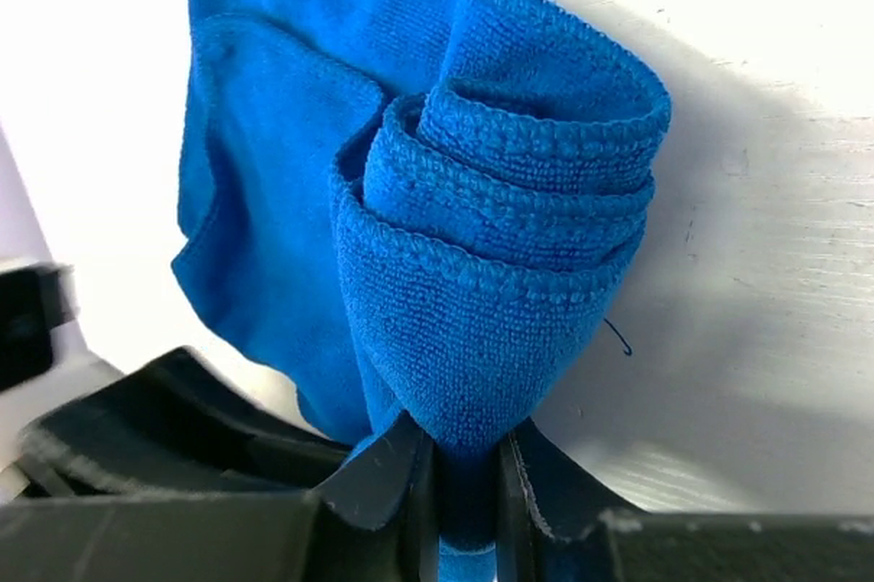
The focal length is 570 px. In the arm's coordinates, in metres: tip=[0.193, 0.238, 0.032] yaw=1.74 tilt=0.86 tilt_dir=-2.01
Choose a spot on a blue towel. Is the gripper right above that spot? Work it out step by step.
Blue towel: pixel (491, 267)
Where the gripper would land: (519, 373)
Offset right in the image ≈ 0.030 m (measured parallel to the ground, though from here the point appears left of the landing spot)
Offset up in the image ≈ 0.049 m
Image right, in the arm's axes = (cos(yaw), sin(yaw)) = (cos(1.74), sin(1.74)) = (-0.168, 0.986)
Image up, in the arm's axes = (-sin(yaw), cos(yaw)) = (-0.986, -0.168)
Move = offset right · image right + offset up · image up = 0.030 · (-0.168, 0.986) + 0.049 · (-0.986, -0.168) = (-0.053, 0.021) m
Goal = tip + move = (0.193, 0.238) + (-0.053, 0.021) = (0.140, 0.259) m
Distance to move = √((-0.053)² + 0.021²) = 0.057 m
Lined up (within 0.02 m)? 0.057 ≥ 0.02, so no
